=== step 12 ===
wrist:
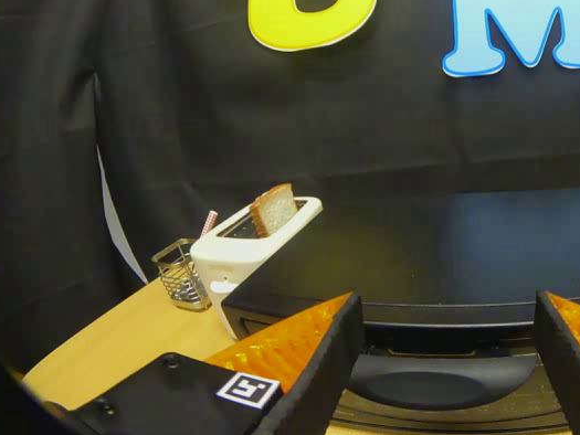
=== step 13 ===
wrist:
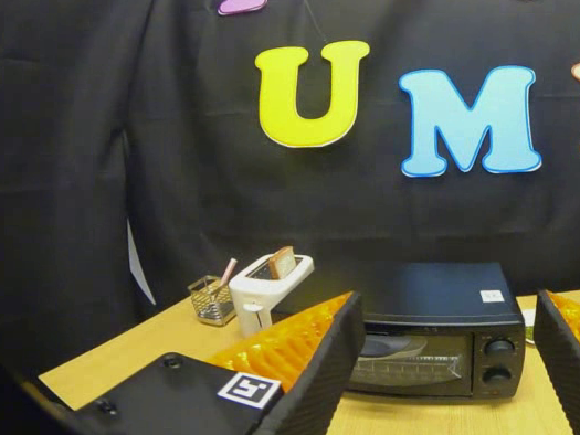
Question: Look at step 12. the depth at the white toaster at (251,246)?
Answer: 34.6 cm

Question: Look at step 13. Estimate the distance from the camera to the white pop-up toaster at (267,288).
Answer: 59.1 cm

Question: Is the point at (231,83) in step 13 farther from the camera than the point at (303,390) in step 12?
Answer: Yes

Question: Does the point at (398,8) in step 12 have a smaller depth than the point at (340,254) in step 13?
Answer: Yes

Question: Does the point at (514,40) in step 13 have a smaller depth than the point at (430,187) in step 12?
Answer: No

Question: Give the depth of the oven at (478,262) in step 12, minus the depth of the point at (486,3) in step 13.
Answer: -44.0 cm

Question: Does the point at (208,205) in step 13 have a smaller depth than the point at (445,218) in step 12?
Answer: No

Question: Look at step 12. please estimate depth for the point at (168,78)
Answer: 69.7 cm

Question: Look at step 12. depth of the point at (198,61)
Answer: 65.1 cm

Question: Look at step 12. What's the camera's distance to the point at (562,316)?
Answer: 9.5 cm

